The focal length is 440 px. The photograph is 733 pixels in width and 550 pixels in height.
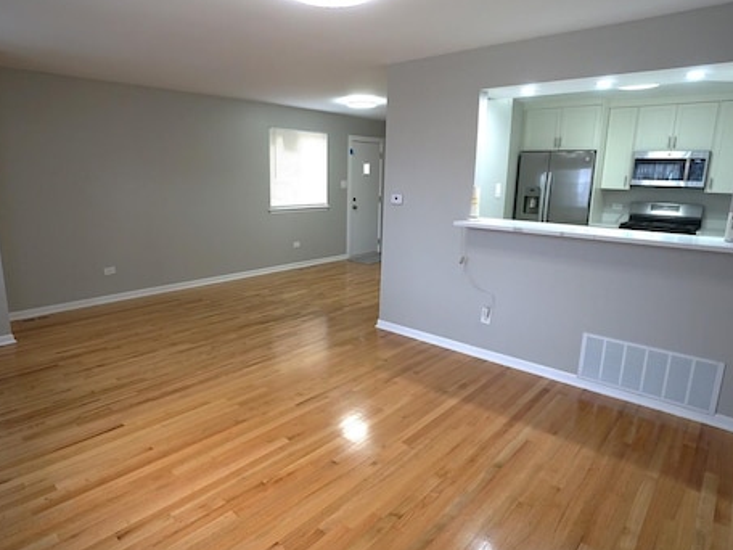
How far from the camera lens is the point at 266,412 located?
2876 millimetres

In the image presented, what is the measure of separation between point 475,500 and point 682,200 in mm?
4527

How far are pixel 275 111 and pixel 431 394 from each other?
16.3 feet

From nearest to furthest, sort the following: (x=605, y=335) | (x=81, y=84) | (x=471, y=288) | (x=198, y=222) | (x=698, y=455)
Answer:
(x=698, y=455)
(x=605, y=335)
(x=471, y=288)
(x=81, y=84)
(x=198, y=222)

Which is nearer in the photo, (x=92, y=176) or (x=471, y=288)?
(x=471, y=288)

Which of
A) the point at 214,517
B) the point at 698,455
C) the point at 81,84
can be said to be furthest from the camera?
the point at 81,84

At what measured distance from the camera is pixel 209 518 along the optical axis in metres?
1.98

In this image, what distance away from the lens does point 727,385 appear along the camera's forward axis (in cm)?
282

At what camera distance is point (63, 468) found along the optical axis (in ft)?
7.41

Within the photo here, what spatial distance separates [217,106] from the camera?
19.0ft

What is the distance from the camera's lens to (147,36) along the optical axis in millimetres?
3151

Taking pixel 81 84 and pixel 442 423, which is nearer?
pixel 442 423

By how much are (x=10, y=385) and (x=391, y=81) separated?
12.7 ft

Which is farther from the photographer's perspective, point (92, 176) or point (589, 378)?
point (92, 176)

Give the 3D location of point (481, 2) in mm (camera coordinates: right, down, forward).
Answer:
(650, -1552, 2542)

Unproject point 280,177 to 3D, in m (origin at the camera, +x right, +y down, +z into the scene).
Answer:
(-1.35, -1.51, 6.84)

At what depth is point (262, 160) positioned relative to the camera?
253 inches

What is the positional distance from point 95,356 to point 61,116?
267cm

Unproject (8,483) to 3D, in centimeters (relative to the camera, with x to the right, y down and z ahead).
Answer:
(-178, 103, 214)

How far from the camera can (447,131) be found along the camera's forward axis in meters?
3.74

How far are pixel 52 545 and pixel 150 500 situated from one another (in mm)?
394

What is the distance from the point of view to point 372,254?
823cm

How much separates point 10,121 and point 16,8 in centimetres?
208
